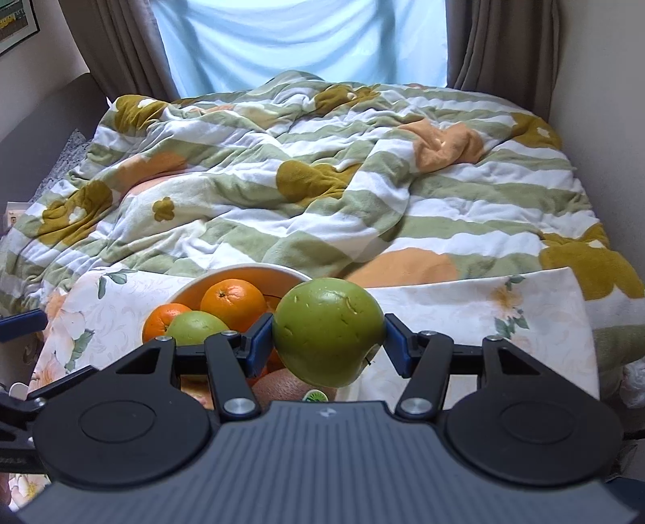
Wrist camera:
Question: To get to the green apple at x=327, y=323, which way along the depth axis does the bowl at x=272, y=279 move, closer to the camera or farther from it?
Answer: closer

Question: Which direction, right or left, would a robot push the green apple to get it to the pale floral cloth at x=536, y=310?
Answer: right

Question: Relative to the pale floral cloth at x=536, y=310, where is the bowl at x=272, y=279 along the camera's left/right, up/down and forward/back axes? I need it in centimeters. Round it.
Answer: left by 24 cm, up by 3 cm, forward by 4 cm

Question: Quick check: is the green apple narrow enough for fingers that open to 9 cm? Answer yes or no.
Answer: yes

